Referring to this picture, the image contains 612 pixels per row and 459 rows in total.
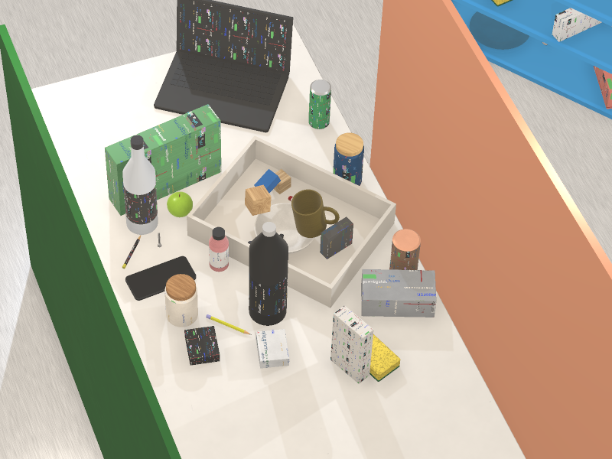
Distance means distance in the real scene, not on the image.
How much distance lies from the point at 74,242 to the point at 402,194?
51.92 inches

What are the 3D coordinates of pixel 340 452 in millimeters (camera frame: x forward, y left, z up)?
(4227, -75, -491)

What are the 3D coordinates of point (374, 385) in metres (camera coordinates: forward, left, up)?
(4.339, -0.155, -0.354)

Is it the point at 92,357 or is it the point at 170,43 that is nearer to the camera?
the point at 92,357

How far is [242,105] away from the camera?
4843mm

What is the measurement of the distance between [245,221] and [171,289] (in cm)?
35.3

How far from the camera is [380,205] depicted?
459.9cm

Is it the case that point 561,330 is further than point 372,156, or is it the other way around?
point 372,156

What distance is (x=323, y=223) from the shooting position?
4529 mm

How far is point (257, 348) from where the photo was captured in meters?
4.391

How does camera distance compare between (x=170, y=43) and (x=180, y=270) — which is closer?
(x=180, y=270)

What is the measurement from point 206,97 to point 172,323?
707 mm

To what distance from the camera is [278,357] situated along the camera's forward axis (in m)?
4.345

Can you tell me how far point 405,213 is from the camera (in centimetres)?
547.8

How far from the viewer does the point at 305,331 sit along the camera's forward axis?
4.428 meters

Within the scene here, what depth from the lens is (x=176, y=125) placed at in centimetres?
455.8

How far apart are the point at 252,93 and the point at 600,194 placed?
129.4 centimetres

